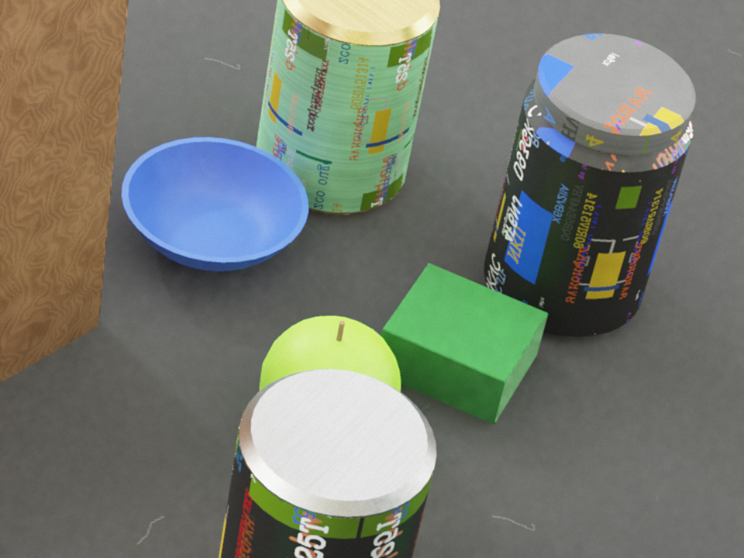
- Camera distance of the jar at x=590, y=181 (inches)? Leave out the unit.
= 40.0
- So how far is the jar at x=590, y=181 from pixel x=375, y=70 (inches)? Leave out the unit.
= 4.6
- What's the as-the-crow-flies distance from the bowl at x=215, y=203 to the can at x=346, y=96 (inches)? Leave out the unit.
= 3.5
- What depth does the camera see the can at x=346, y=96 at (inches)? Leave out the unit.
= 42.2
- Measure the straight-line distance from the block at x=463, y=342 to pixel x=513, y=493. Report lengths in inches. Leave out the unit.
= 2.8
